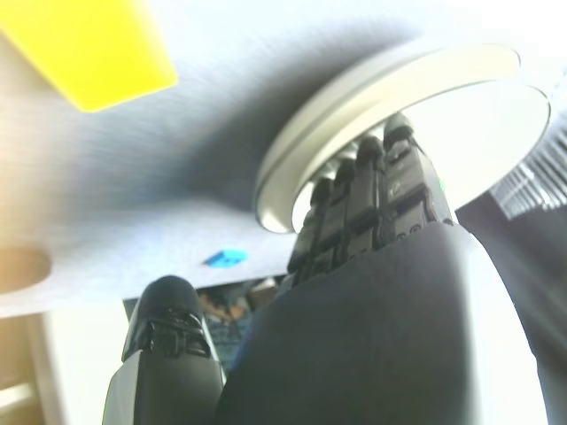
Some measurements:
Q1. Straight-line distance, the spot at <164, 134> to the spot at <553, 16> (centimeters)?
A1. 25.1

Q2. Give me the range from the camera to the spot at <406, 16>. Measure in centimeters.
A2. 13.2

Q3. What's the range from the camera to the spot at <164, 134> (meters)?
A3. 0.130

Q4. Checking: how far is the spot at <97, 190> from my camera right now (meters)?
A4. 0.142

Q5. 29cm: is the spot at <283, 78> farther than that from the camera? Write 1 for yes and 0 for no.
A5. 0

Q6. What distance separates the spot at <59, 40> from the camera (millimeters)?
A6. 66

